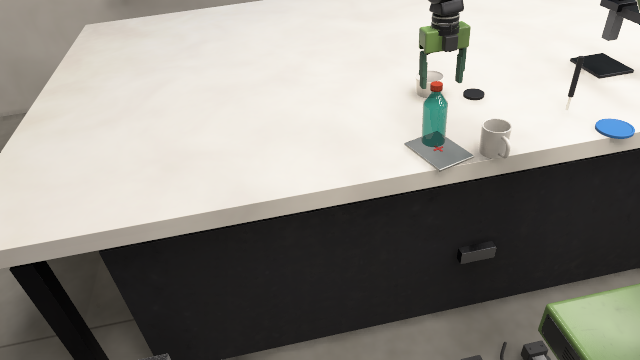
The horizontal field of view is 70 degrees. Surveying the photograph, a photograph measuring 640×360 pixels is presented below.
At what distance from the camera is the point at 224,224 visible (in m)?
1.198

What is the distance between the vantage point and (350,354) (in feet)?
5.420

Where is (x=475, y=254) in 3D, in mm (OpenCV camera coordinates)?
(508, 243, 1501)

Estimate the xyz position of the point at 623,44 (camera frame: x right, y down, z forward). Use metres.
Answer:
(1.161, -0.519, 1.759)

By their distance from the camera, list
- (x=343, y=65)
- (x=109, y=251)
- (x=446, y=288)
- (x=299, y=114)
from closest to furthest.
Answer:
(x=109, y=251)
(x=299, y=114)
(x=446, y=288)
(x=343, y=65)

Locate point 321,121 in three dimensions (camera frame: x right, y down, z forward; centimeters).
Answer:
(0.5, -18.8, 147.8)

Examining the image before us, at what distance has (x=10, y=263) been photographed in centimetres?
113.9

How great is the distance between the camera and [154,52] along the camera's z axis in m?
2.092

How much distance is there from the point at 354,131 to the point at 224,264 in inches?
21.97

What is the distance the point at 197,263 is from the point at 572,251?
1.296 meters

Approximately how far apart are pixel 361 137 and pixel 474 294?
2.506ft

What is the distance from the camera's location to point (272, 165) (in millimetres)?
1303

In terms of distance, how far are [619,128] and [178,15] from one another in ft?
7.089

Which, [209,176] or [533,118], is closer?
[209,176]

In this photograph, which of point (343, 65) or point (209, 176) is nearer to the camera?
point (209, 176)

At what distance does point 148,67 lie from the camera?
1955mm

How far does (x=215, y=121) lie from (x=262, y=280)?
0.545 m

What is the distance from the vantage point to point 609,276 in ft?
6.013

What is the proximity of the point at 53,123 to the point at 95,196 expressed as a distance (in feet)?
1.784

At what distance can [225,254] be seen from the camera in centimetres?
132.9

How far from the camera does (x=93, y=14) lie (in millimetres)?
3132

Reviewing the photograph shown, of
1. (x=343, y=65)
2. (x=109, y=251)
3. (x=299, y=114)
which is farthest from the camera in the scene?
(x=343, y=65)
